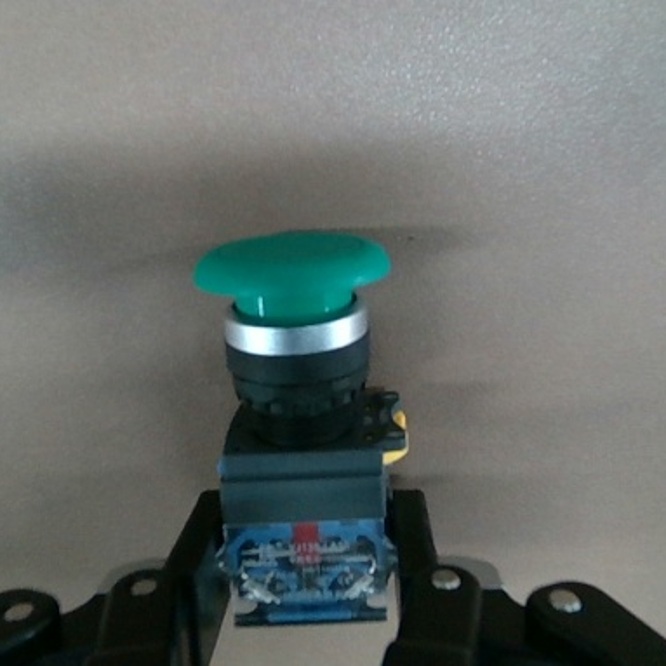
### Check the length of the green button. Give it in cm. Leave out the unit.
3.7

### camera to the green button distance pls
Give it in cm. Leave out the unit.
13.1

